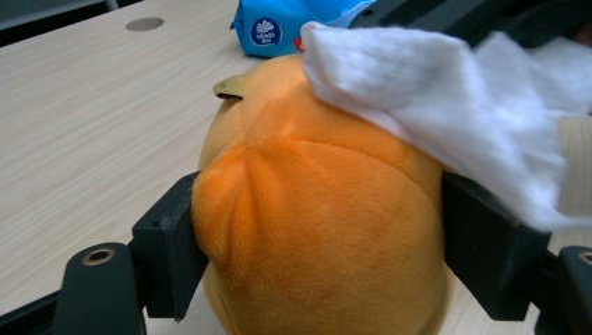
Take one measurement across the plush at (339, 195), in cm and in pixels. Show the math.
True span: about 6.2 cm
Edge pixels: (193, 195), (440, 195)
Span in the image = 440 - 193 = 247 px
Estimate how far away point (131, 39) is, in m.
0.380
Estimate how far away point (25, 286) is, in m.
0.166
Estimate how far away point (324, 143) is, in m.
0.070
